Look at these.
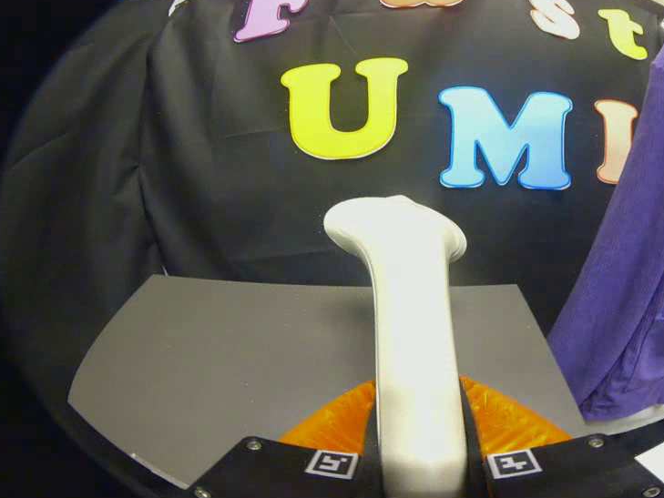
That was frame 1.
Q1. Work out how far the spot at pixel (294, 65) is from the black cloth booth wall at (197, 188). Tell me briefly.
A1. Looks like 0.454 metres.

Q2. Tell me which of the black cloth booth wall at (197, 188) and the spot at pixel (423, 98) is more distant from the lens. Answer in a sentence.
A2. The black cloth booth wall at (197, 188) is farther.

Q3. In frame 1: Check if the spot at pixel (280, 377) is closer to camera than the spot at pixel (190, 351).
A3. yes

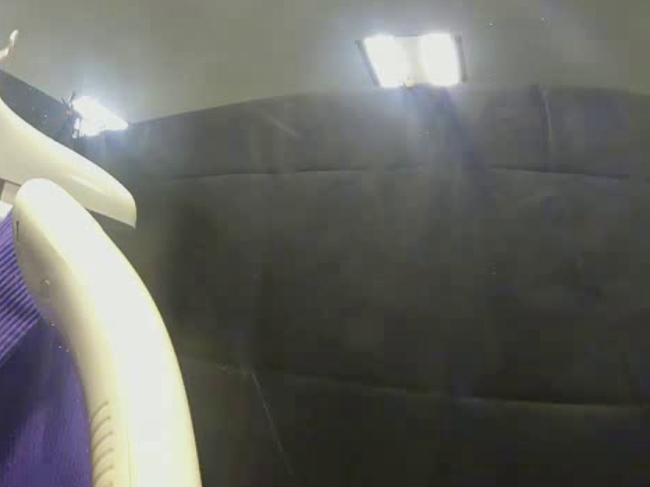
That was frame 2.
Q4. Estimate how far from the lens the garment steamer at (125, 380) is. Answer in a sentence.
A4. It's 0.106 metres away.

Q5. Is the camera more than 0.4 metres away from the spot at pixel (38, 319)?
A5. no

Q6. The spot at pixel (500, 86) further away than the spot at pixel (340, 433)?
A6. yes

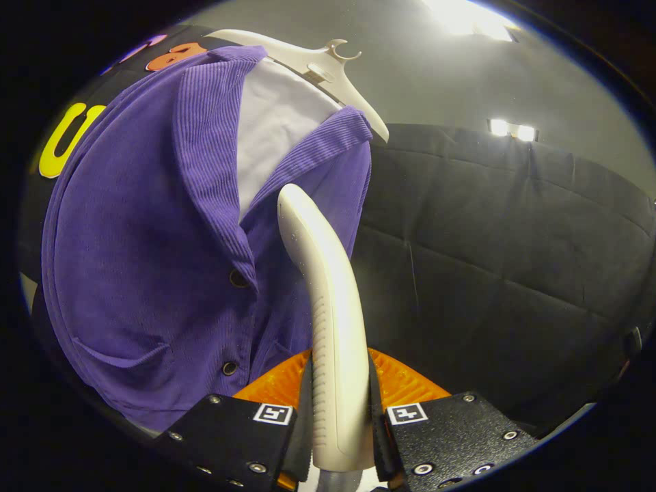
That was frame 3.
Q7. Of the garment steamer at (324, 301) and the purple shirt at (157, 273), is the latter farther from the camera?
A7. yes

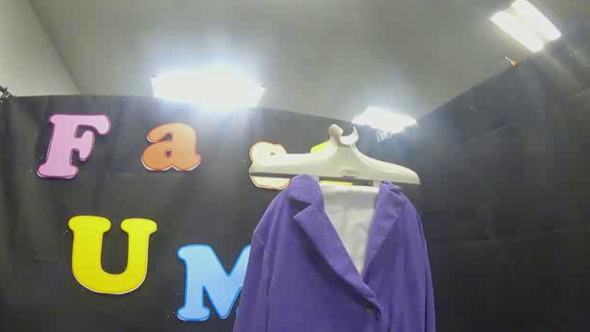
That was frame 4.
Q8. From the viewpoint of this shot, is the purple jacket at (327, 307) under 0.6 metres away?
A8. yes

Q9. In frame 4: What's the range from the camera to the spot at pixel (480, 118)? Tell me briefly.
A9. 0.948 metres or so.

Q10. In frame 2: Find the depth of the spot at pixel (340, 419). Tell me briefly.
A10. About 0.605 metres from the camera.

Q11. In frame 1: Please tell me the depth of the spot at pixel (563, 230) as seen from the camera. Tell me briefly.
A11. Approximately 0.642 metres.

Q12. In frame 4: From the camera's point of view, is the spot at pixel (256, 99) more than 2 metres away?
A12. yes

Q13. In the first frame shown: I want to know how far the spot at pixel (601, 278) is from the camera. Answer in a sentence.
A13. It's roughly 0.207 metres from the lens.

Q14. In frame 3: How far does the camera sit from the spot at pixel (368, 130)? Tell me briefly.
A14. 0.240 metres, roughly.

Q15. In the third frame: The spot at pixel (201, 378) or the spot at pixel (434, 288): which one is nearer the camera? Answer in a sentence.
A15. That would be the spot at pixel (201, 378).

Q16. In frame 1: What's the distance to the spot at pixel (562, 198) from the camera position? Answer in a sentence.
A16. I'd estimate 0.610 metres.

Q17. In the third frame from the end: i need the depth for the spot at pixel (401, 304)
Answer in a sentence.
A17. It's roughly 0.647 metres from the lens.

